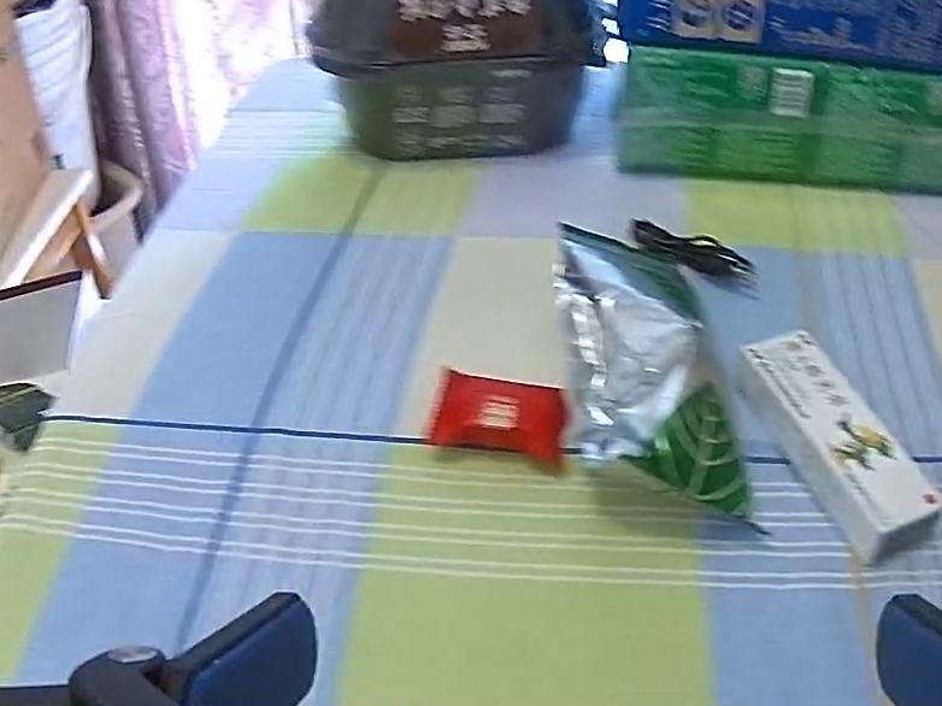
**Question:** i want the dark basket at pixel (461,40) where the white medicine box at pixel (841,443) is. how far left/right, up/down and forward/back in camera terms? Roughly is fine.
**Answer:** right by 20 centimeters, down by 25 centimeters, back by 14 centimeters

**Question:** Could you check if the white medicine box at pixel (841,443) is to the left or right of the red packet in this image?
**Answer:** right

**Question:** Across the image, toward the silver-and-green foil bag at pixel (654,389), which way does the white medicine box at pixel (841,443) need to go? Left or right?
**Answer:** left

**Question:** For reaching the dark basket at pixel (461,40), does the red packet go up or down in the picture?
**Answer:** up

